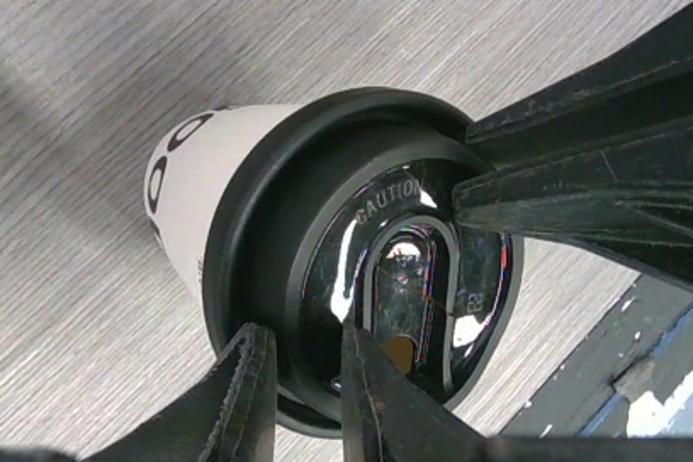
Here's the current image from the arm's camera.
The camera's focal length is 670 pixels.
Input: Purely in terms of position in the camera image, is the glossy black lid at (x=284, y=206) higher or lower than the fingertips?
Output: higher
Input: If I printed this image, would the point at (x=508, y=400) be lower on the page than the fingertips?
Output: yes
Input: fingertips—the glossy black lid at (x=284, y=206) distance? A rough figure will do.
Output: 3 cm
